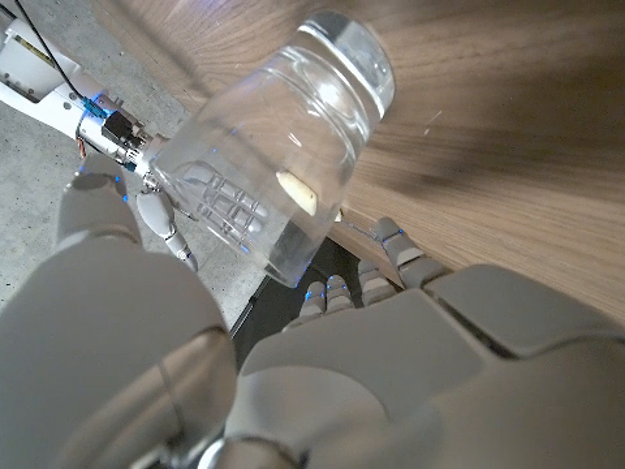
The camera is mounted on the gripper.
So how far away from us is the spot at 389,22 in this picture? About 12.2 centimeters.
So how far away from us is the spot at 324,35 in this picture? About 13.3 centimeters.
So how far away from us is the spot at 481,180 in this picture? About 16.6 centimeters.
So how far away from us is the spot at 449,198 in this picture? About 20.4 centimeters.
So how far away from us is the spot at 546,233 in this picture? About 16.5 centimeters.
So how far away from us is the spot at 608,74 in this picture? About 8.9 centimeters.
